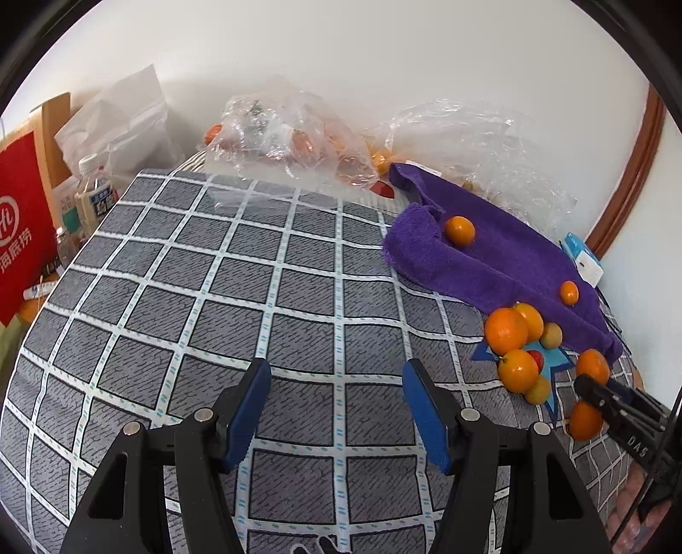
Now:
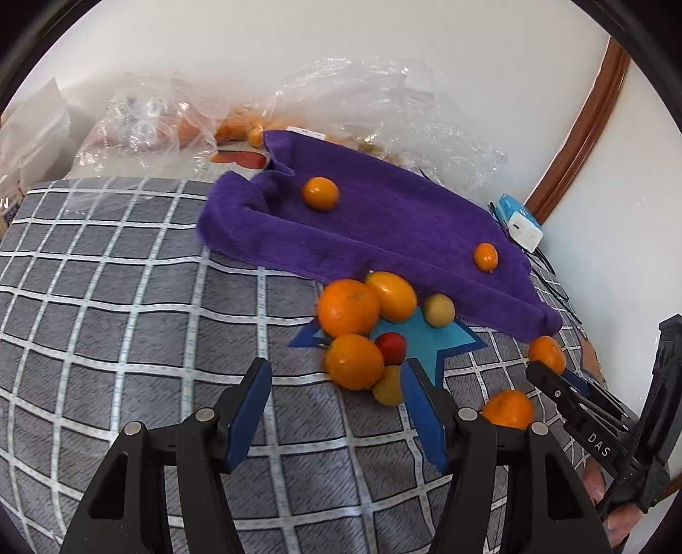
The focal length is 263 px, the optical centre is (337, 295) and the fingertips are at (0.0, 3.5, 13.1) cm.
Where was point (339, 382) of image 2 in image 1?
[509, 387]
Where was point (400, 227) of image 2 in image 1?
[510, 264]
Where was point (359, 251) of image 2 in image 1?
[512, 286]
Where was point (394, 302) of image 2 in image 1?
[533, 327]
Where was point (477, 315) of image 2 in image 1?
[569, 342]
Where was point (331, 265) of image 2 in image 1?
[490, 295]
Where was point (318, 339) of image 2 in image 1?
[489, 354]
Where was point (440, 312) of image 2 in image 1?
[553, 337]
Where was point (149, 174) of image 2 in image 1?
[301, 186]
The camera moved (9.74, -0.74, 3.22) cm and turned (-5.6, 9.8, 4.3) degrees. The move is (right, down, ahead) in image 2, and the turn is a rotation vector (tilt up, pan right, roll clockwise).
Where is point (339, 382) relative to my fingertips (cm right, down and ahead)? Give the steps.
Match in image 1: (509, 387)
Lens distortion: too large to triangulate
Estimated depth ≈ 13.5 cm
Right of the camera = (x - centre x) × depth / focal length = (339 - 337) × 13.5 / 263 = 0.1 cm
Down from the camera = (y - centre y) × depth / focal length = (382 - 295) × 13.5 / 263 = 4.5 cm
Offset = (right, down, depth) - fingertips = (0.1, 4.5, 13.5) - (0.0, 3.5, 13.1) = (0.1, 1.0, 0.4) cm
Between the fingers? maybe
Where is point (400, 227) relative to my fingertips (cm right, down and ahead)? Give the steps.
Match in image 1: (510, 264)
Lens distortion: too large to triangulate
Estimated depth ≈ 27.6 cm
Right of the camera ≈ 7.0 cm
Down from the camera ≈ -7.5 cm
Offset = (right, down, depth) - fingertips = (7.0, -7.5, 27.6) - (0.0, 3.5, 13.1) = (7.0, -11.0, 14.5) cm
Between the fingers? no
